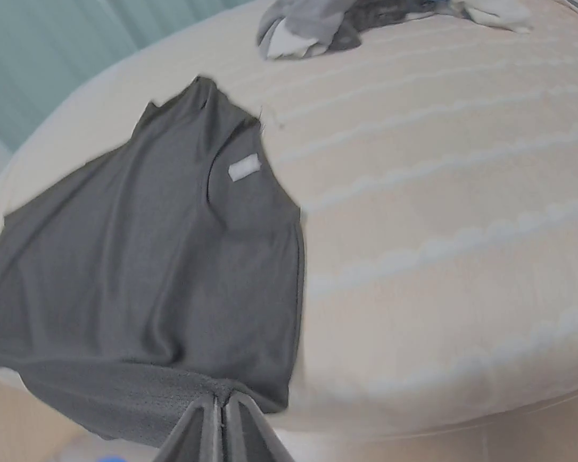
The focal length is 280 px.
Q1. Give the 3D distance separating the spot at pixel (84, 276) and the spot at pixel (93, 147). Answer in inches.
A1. 14.3 in

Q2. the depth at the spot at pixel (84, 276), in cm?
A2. 24.5 cm

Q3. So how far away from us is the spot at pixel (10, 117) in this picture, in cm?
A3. 144.3 cm

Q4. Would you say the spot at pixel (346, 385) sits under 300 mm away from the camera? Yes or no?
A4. yes

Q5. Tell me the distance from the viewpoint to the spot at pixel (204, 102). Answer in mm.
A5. 395 mm

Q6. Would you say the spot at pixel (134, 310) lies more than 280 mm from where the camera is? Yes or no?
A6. no

